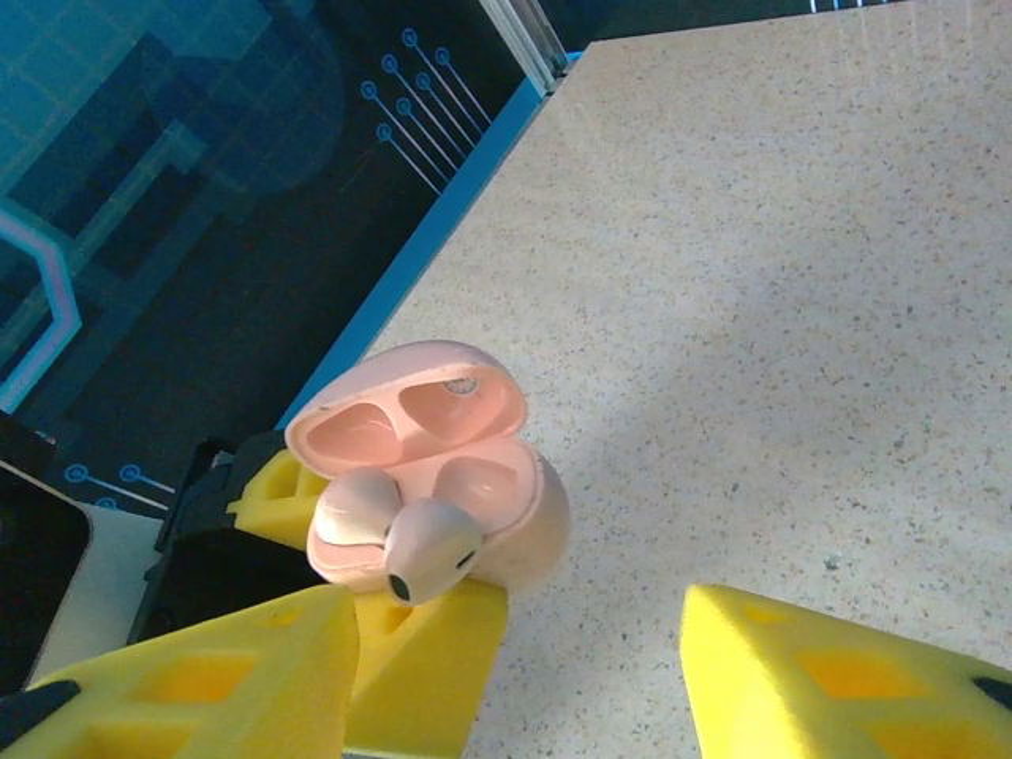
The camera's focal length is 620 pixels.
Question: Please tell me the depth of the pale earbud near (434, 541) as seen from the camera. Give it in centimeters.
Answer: 9.6

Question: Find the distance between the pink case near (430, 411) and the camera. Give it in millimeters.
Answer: 112

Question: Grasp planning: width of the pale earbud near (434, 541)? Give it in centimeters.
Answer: 1.6

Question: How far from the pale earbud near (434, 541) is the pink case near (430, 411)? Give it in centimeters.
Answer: 2.5

